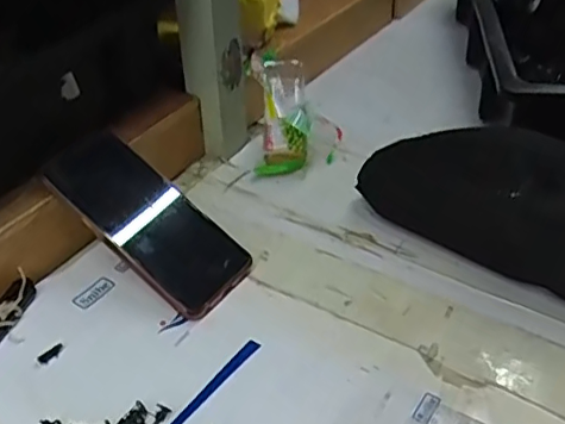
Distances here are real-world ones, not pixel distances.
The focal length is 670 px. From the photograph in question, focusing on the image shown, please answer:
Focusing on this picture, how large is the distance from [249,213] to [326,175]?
92mm

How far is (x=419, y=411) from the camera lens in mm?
414

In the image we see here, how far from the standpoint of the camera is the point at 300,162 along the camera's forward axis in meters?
0.63

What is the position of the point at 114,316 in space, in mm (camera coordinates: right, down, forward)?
(-124, 77, 491)

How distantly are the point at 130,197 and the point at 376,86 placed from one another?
1.153 ft

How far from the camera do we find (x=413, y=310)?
0.48m

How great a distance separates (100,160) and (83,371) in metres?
0.17

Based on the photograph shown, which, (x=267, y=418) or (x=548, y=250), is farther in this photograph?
(x=548, y=250)

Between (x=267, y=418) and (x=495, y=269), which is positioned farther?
(x=495, y=269)

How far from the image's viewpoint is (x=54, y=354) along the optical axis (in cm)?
45.8

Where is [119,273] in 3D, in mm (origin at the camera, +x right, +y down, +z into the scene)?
(-128, 48, 523)

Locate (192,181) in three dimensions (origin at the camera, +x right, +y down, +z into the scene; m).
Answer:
(-0.086, -0.029, 0.637)

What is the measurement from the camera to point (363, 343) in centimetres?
46.1

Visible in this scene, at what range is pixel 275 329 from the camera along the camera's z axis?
18.61 inches

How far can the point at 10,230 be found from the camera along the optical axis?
0.48 meters

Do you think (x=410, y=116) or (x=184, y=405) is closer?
(x=184, y=405)

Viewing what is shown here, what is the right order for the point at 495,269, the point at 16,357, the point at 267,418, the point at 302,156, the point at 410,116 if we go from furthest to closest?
the point at 410,116 → the point at 302,156 → the point at 495,269 → the point at 16,357 → the point at 267,418

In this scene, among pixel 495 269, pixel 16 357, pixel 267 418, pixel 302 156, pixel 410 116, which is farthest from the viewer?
pixel 410 116

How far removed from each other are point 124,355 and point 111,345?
0.046 ft

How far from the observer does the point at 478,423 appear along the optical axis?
40.5 centimetres

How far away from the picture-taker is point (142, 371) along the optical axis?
0.45 meters

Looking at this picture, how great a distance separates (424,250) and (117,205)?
0.24 meters

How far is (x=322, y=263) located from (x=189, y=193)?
0.16m
